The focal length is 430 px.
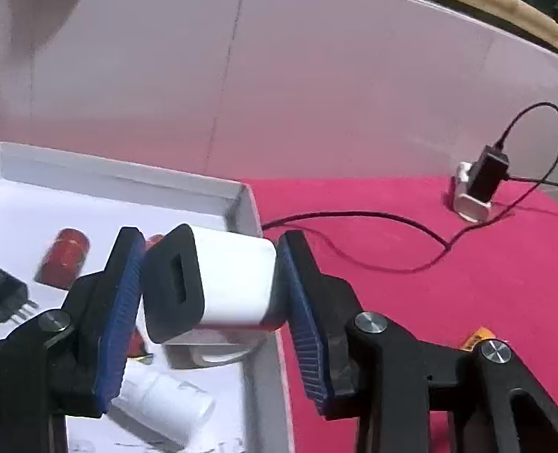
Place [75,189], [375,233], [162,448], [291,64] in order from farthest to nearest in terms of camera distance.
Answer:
[375,233], [291,64], [75,189], [162,448]

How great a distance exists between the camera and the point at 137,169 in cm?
38.6

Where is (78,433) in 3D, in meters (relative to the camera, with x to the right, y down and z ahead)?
(-0.111, 0.130, 0.218)

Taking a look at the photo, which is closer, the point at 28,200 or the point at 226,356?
the point at 226,356

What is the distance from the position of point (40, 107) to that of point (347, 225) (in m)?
0.35

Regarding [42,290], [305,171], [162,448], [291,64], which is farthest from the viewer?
[305,171]

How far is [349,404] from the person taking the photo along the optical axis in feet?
0.24

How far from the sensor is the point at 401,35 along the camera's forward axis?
469 mm

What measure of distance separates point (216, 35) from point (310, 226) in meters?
0.22

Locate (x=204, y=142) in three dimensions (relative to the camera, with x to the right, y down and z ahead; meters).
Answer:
(-0.081, -0.091, 0.459)

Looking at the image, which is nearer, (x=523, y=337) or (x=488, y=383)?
(x=488, y=383)

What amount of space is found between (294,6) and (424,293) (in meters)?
0.32

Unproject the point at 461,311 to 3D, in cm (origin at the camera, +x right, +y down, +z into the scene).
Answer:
(19.0, 9.4, 41.6)

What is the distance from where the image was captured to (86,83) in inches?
14.38

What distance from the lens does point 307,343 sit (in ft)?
0.29

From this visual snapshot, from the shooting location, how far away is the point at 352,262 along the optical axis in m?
0.43

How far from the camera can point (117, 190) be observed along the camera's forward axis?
392 millimetres

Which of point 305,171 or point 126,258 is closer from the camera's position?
point 126,258

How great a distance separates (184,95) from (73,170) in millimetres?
136

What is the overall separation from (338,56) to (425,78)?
0.480ft

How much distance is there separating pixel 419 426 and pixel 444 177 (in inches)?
25.83

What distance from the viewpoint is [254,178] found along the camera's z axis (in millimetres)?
514

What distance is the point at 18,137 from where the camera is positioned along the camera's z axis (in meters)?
0.37
